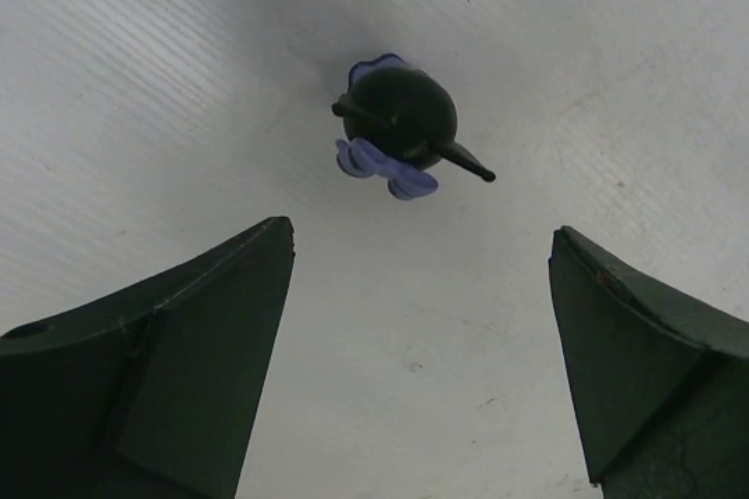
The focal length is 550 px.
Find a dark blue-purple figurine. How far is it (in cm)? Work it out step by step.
Location: (399, 116)
Edges: (342, 169), (453, 105)
Span in pixels = sqrt((453 - 342)^2 + (169 - 105)^2) = 128 px
Actual span ≈ 3.9 cm
Distance from the camera = focal length * actual span / span in pixels = 550 * 3.9 / 128 = 16.8 cm
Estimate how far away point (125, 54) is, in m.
0.18
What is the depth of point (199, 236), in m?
0.21
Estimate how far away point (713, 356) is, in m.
0.06
